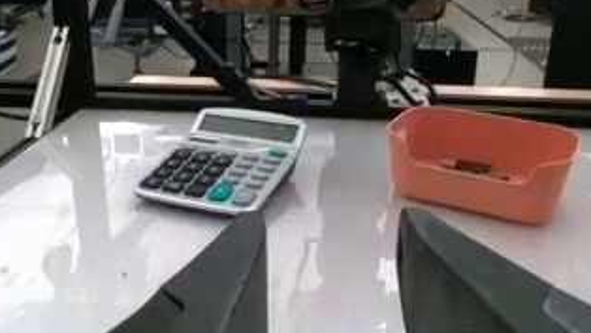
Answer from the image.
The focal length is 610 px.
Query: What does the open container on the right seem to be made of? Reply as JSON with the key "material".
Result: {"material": "plastic"}
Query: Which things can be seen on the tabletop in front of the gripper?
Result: A calculator and an open orange container with a few small dark items inside are on the tabletop.
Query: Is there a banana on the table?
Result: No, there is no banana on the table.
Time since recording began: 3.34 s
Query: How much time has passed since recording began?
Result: 3.34 seconds have passed since recording began.
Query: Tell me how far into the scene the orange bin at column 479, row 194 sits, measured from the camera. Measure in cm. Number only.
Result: 51.9
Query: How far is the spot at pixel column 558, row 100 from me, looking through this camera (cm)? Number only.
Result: 80.9
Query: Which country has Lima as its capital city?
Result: Lima is the capital city of Peru.
